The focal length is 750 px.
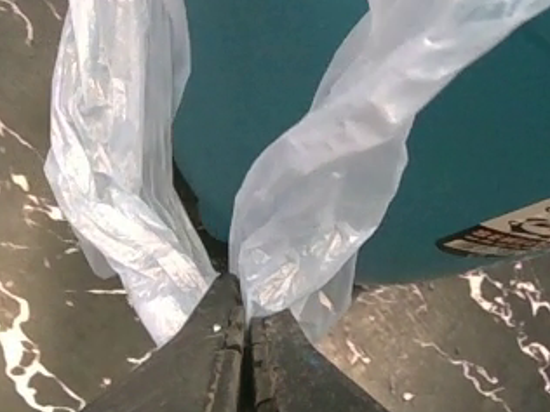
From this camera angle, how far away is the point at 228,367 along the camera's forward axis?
3.93 inches

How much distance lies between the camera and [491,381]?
1.320ft

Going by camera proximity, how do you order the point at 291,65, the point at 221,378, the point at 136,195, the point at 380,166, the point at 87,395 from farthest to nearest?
the point at 87,395 > the point at 291,65 > the point at 136,195 > the point at 380,166 > the point at 221,378

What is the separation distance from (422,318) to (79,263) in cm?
17.9

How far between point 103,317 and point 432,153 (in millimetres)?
212

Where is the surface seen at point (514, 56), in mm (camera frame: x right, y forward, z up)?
(43, 136, 27)

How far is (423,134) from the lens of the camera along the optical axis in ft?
0.588

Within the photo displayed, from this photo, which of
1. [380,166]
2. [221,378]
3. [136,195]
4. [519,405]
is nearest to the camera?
[221,378]

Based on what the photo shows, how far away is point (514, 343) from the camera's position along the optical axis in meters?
0.413

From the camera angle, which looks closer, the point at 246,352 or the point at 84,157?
the point at 246,352

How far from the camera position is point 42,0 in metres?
0.379

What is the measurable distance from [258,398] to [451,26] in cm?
5.5

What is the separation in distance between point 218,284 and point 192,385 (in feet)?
0.158

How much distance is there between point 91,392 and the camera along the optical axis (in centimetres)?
33.8

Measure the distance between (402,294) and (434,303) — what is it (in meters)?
0.019

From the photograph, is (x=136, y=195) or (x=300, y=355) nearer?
(x=300, y=355)

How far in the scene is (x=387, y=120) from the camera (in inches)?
4.41

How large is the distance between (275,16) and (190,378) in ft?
0.391

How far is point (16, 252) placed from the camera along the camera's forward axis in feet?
1.127

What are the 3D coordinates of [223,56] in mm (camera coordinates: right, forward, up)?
(-15, 223, 44)

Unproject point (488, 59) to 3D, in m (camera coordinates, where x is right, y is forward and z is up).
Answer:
(0.040, 0.142, 0.027)

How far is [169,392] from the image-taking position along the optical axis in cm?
8.8

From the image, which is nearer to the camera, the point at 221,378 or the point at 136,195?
the point at 221,378
